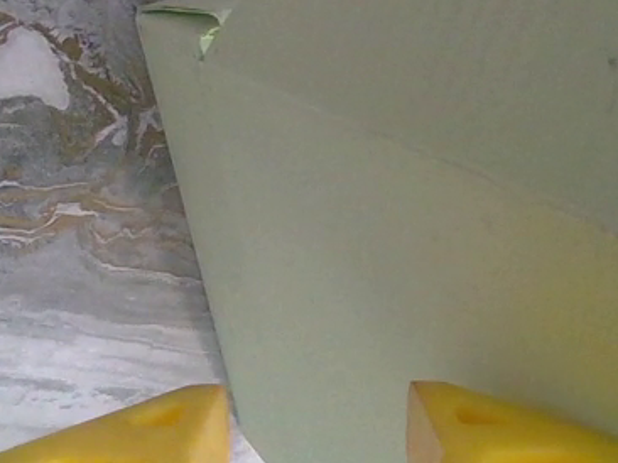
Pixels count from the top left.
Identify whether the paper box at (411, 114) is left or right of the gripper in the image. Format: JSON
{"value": "right"}
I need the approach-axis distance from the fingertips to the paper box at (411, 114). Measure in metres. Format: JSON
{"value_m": 0.016}
